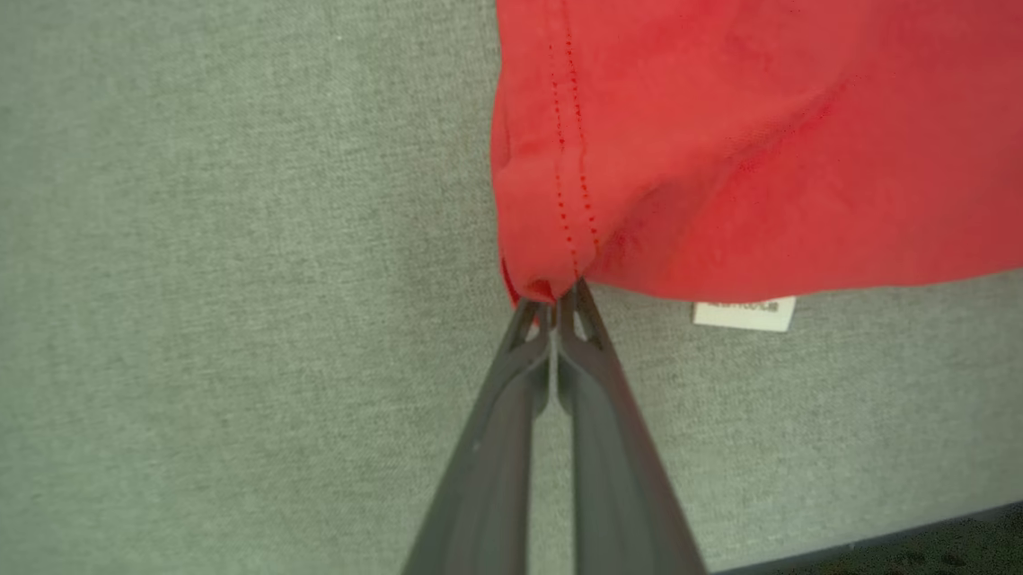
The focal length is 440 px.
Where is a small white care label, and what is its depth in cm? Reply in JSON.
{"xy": [745, 314], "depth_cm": 11.1}
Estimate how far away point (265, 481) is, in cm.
11.5
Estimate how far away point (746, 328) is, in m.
0.112
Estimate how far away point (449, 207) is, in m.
0.113
